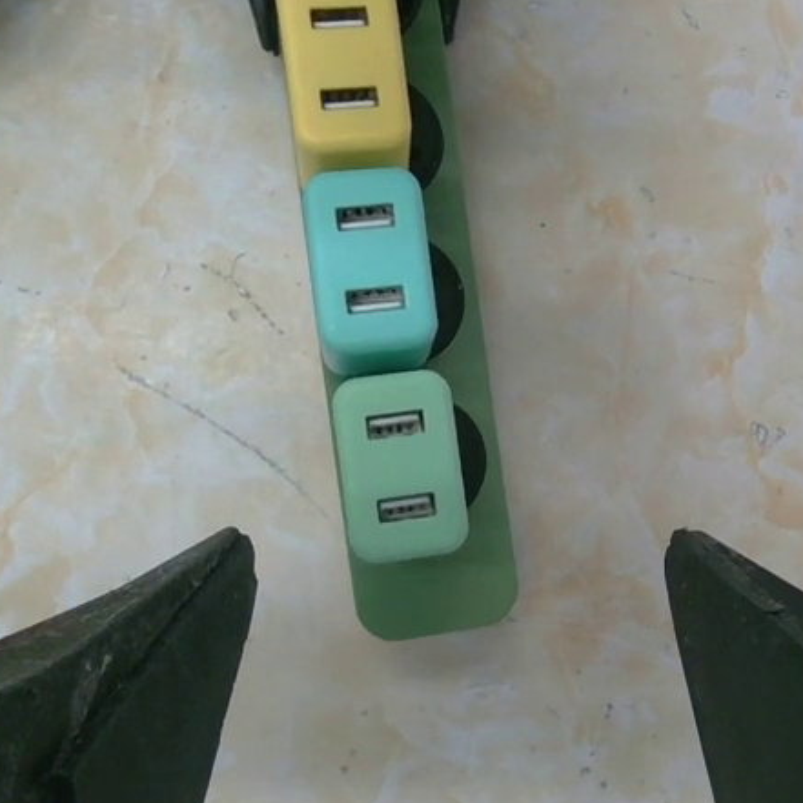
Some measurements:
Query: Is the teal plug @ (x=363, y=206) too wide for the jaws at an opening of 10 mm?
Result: Yes
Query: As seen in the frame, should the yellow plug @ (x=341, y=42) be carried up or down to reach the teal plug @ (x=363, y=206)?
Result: down
